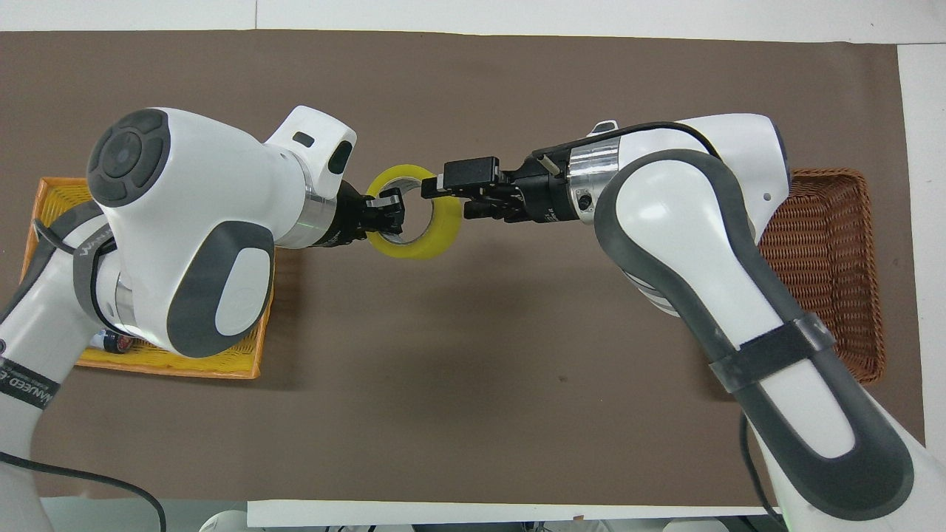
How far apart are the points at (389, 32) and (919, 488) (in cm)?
89.4
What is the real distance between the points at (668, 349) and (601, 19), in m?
0.584
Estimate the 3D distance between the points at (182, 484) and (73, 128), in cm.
63.4
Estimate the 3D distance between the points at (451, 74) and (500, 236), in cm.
29.6
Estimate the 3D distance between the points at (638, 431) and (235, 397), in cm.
66.1
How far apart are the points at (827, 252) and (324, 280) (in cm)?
83.9
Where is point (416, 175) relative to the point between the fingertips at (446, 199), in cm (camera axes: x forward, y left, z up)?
-1.0, 3.4, 2.7
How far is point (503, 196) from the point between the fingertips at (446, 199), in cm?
9.1
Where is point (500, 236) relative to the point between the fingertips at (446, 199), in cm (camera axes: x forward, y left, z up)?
24.9, -7.9, -2.8
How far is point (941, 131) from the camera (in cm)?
87.9
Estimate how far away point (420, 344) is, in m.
0.841
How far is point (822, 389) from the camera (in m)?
0.288
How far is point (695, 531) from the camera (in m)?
0.873
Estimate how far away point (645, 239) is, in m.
0.340
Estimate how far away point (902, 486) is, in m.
0.271
